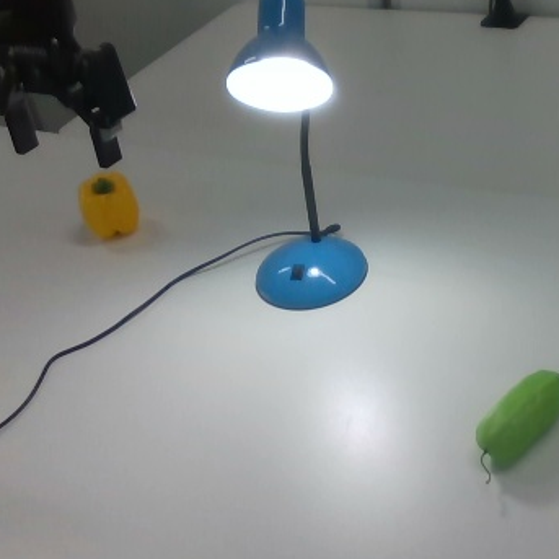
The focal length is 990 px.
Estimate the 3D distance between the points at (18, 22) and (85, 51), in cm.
5.3
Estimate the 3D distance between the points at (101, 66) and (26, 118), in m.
0.13
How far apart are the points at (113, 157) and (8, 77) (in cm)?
10.3
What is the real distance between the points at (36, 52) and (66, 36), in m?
0.03
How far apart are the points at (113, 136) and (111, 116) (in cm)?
3.4
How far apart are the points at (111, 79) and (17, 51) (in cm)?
8.4
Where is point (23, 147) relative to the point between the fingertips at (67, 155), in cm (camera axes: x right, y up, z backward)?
-4.2, 0.8, -1.1
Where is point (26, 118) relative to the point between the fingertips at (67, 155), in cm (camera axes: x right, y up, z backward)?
-3.8, 3.3, -1.0
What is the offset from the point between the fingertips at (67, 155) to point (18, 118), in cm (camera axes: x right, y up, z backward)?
-4.2, 3.2, -0.1
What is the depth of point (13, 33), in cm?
74.9
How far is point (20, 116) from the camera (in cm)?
84.8
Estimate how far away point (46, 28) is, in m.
0.76
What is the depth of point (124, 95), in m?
0.79
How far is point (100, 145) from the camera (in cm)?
80.7
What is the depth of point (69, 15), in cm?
77.3
